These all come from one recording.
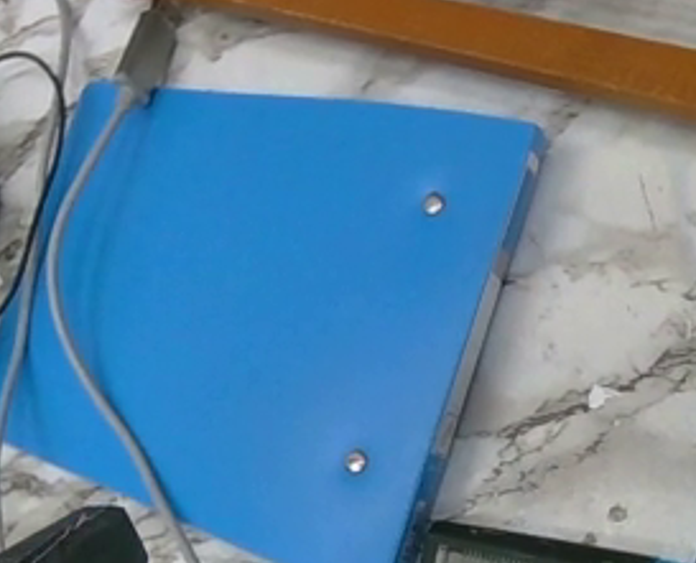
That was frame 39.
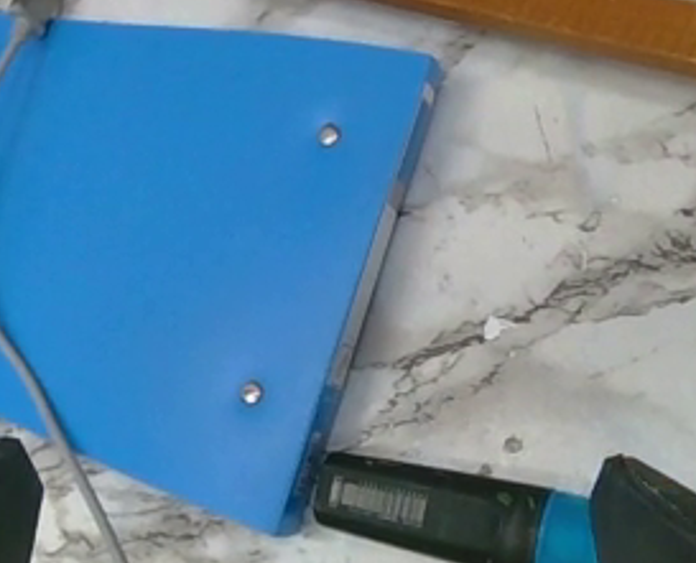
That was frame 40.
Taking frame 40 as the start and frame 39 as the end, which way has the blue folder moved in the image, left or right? right
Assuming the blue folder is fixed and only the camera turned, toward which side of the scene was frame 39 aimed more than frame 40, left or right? left
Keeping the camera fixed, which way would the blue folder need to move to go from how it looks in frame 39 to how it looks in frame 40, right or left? left
